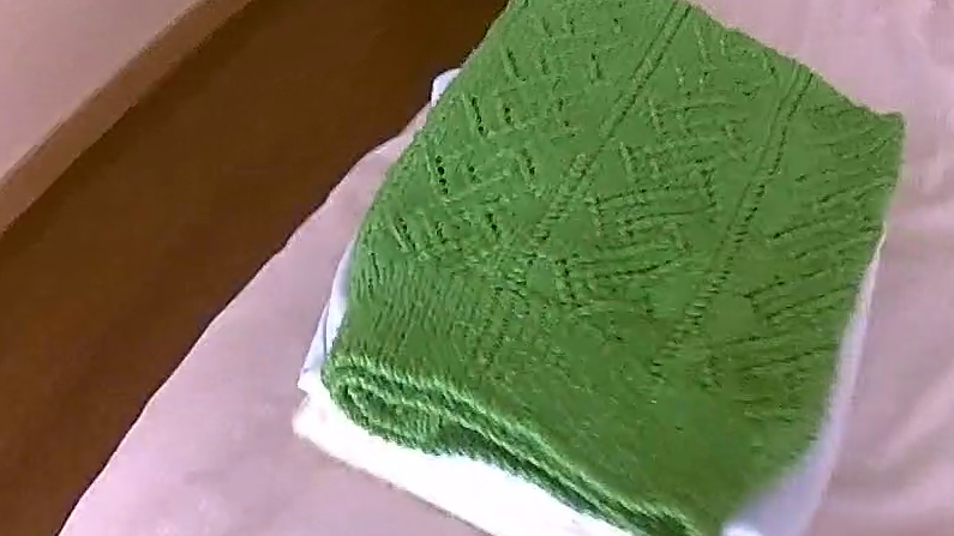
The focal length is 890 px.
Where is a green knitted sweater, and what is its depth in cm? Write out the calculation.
Pixel: (612, 257)
Edge pixels: (396, 162), (838, 347)
Apparent size = sqrt((838 - 396)**2 + (347 - 162)**2) = 479 px
Physical size ~ 20.2 cm
Depth = focal length * physical size / apparent size = 890 * 20.2 / 479 = 37.5 cm
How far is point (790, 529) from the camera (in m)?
0.335
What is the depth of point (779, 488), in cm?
33.1
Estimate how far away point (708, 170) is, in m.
0.383
